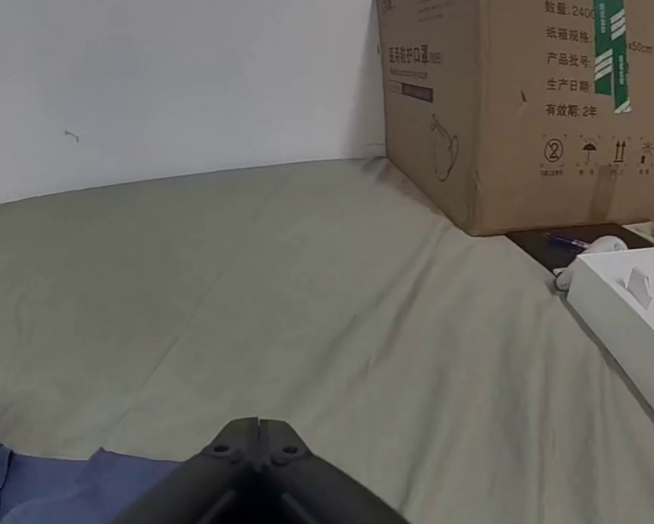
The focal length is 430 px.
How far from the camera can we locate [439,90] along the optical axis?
0.760 meters

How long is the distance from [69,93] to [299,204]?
79.6 cm

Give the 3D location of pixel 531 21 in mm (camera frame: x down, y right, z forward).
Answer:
(-361, 332, 553)

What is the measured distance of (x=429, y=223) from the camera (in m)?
0.752

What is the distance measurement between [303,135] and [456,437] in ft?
3.334

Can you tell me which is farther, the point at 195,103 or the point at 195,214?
the point at 195,103

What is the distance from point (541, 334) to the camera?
450mm

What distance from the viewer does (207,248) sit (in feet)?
2.237

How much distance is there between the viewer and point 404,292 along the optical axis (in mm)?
541

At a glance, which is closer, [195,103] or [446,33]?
[446,33]

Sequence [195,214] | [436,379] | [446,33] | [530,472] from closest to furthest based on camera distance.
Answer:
[530,472]
[436,379]
[446,33]
[195,214]

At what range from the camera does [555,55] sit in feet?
1.899

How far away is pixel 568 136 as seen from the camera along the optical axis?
641 millimetres

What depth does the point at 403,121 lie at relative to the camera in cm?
101.6

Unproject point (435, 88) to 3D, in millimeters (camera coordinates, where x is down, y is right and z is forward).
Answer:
(-329, 219, 773)

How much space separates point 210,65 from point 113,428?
3.348 ft

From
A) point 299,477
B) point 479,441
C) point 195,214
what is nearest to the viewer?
point 299,477

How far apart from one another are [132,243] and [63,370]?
35.9 cm

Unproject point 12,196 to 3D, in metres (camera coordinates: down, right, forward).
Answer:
(-0.212, -1.015, 1.117)

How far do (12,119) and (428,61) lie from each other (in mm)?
1190

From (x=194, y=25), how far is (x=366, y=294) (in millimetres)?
925

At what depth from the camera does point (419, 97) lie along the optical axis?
0.877 m

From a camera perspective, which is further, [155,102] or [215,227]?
[155,102]
